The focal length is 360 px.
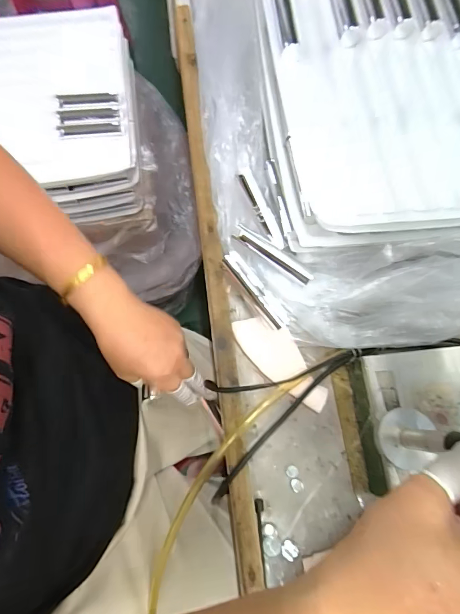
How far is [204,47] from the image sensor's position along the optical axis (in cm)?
44.6

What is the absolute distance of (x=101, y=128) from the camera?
1.799 feet

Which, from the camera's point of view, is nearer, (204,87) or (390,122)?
(390,122)

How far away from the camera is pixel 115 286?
1.076ft

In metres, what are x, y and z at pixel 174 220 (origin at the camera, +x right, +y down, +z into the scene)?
(-0.113, -0.175, 0.733)

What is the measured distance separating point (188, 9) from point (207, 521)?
65.1 centimetres

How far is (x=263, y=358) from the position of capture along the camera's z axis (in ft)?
1.234

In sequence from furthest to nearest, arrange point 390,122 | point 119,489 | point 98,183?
point 98,183 → point 390,122 → point 119,489

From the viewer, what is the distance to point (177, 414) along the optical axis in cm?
43.8

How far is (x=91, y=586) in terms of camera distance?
35.6 centimetres

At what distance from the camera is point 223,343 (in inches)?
14.00

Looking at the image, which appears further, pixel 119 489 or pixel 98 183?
pixel 98 183

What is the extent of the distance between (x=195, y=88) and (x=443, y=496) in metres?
0.467

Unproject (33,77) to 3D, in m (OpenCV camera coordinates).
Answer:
(-0.311, -0.363, 0.570)

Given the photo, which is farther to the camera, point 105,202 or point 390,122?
point 105,202

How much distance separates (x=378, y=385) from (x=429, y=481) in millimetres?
141

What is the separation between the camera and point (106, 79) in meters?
0.566

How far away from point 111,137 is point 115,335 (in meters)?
0.367

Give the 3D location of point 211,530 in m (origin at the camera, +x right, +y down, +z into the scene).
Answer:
(-0.022, 0.266, 0.429)

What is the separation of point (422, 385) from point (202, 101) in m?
0.384

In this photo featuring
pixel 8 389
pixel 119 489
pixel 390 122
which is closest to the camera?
pixel 8 389

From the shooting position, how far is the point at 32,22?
1.982 ft

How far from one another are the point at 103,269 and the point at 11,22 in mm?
575
